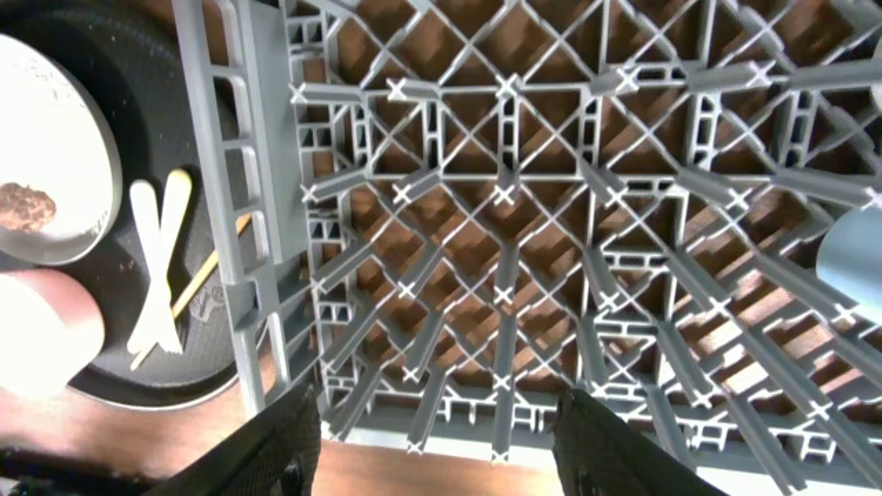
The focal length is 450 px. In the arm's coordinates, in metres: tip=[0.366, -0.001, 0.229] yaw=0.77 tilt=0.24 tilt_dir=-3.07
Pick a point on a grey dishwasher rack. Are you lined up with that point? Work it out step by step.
Grey dishwasher rack: pixel (503, 193)
Going straight down, the gripper lands at: (501, 209)
Error right in the image ≈ 0.005 m
Error up in the image ≈ 0.022 m
Image right, in the arm's axes = (cos(yaw), sin(yaw)) = (cos(0.77), sin(0.77)) = (0.718, 0.696)
Image up, in the arm's axes = (-sin(yaw), cos(yaw)) = (-0.696, 0.718)
Move = error right · image right + error up · image up = 0.005 · (0.718, 0.696) + 0.022 · (-0.696, 0.718) = (-0.012, 0.019) m
Goal = tip + move = (0.366, -0.001) + (-0.012, 0.019) = (0.354, 0.018) m
Distance to move = √((-0.012)² + 0.019²) = 0.022 m
Lined up (within 0.02 m)? 0.022 ≥ 0.02, so no
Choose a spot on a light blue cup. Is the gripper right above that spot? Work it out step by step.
Light blue cup: pixel (855, 262)
Going straight down, the gripper lands at: (501, 209)
Error right in the image ≈ 0.195 m
Error up in the image ≈ -0.012 m
Image right, in the arm's axes = (cos(yaw), sin(yaw)) = (cos(0.77), sin(0.77)) = (0.718, 0.696)
Image up, in the arm's axes = (-sin(yaw), cos(yaw)) = (-0.696, 0.718)
Move = error right · image right + error up · image up = 0.195 · (0.718, 0.696) + (-0.012) · (-0.696, 0.718) = (0.148, 0.127) m
Goal = tip + move = (0.366, -0.001) + (0.148, 0.127) = (0.514, 0.126) m
Distance to move = √(0.148² + 0.127²) = 0.195 m
Lined up (within 0.02 m)? 0.195 ≥ 0.02, so no
